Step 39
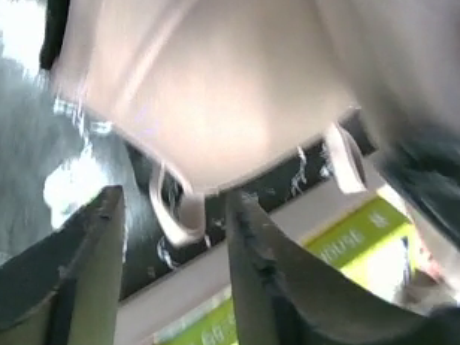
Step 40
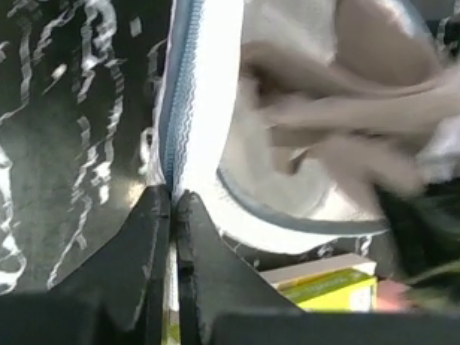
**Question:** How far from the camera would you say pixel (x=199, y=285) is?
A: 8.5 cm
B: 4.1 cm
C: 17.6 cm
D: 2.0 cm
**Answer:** A: 8.5 cm

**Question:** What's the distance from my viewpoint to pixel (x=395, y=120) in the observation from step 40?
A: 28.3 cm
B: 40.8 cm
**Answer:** A: 28.3 cm

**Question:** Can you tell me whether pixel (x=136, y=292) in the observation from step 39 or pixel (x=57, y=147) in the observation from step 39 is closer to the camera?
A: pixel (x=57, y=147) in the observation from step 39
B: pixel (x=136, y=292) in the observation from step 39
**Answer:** A: pixel (x=57, y=147) in the observation from step 39

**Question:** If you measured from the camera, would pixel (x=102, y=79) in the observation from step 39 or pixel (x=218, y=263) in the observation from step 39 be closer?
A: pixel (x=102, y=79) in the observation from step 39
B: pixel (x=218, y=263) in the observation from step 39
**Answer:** A: pixel (x=102, y=79) in the observation from step 39

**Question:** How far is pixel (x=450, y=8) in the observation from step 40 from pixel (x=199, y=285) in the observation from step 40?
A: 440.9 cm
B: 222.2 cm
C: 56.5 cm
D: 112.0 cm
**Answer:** C: 56.5 cm

